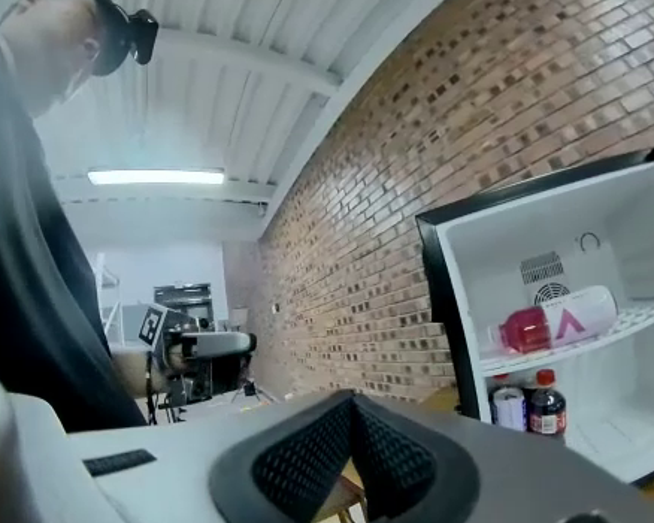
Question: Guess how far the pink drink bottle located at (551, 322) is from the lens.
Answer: Somewhere near 207mm.

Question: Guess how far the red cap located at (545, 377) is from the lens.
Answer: Somewhere near 219mm.

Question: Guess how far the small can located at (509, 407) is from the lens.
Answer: Somewhere near 239mm.

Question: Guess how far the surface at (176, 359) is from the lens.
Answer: Somewhere near 274mm.

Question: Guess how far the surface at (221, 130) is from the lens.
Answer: Somewhere near 1926mm.

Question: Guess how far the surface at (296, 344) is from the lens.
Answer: Somewhere near 2221mm.

